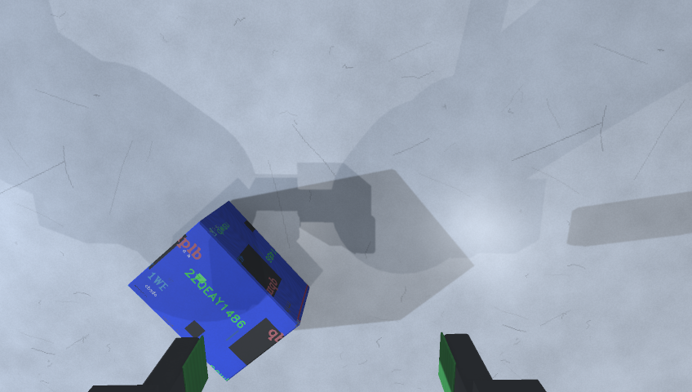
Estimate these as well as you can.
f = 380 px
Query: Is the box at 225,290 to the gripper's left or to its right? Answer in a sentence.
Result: Relative to my fingers, the box at 225,290 is on my left.
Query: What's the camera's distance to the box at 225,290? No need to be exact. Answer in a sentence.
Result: In this image, the depth of the box at 225,290 is roughly 19 centimeters.
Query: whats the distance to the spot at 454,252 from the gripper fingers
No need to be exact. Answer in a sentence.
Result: The separation between the fingertips and the spot at 454,252 measures 11 centimeters.
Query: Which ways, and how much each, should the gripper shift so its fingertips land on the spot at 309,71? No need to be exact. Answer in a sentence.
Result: Seen from the gripper's frame, the fingertips reach the spot at 309,71 by moving 1 centimeter to the left, 12 centimeters up and 8 centimeters forward.
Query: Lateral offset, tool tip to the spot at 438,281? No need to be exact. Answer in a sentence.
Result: The TCP must translate sideways to align with the spot at 438,281, by 7 centimeters to the right.
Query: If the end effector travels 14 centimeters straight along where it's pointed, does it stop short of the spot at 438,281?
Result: No.
